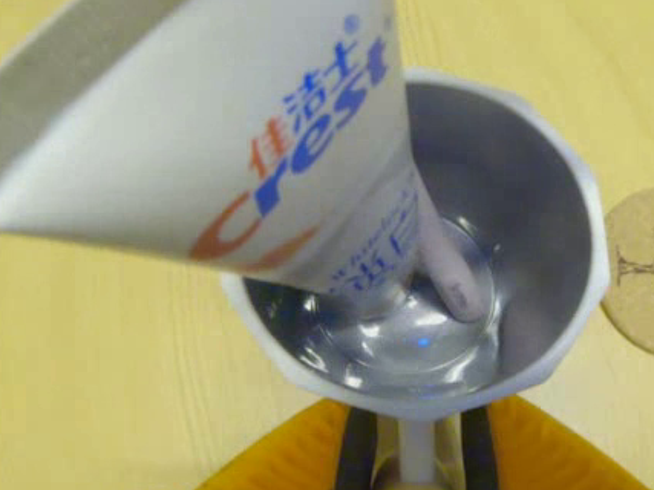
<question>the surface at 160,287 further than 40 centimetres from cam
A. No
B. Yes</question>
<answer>A.</answer>
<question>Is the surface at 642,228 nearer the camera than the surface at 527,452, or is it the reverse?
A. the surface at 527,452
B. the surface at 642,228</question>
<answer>A.</answer>
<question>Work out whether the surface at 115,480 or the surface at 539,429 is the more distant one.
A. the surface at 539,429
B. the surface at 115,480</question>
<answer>B.</answer>
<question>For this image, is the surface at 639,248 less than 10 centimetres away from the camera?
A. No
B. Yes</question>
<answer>A.</answer>
